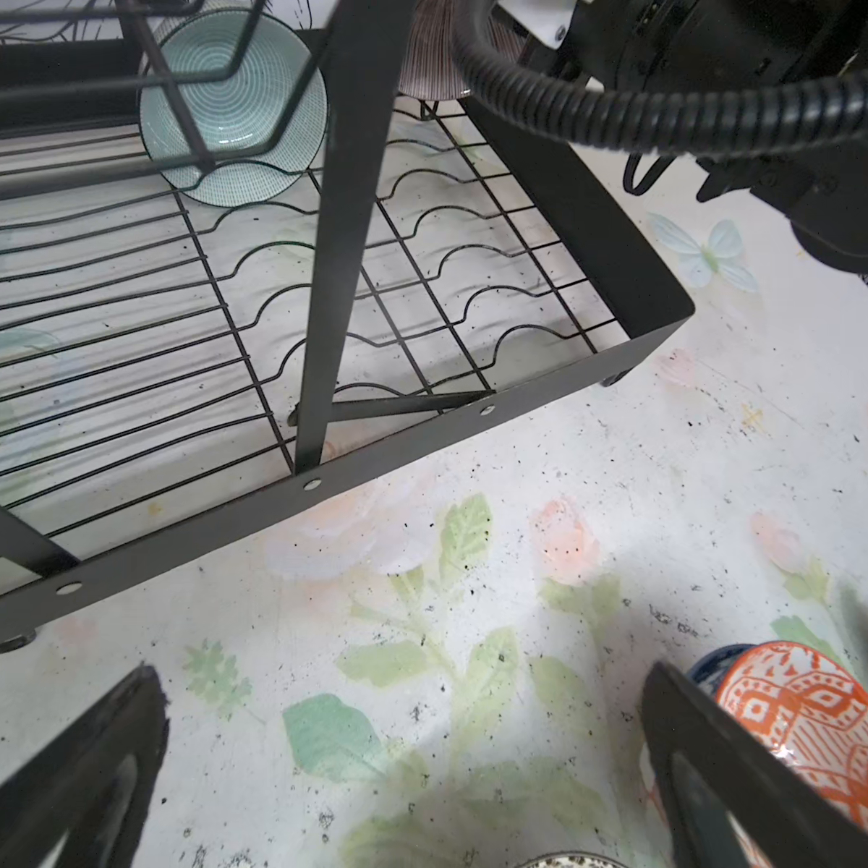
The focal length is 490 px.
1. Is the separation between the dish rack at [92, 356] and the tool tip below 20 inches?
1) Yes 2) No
1)
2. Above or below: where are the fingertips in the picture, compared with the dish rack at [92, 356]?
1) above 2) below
2)
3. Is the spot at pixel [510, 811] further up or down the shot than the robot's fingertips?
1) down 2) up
1)
